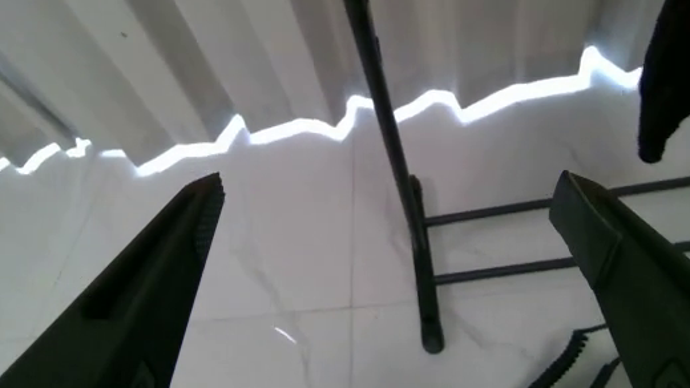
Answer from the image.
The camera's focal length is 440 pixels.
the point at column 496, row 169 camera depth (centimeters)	94.5
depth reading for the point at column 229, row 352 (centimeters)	83.3
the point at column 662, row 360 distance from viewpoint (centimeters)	13.4
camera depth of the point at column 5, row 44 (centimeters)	96.2
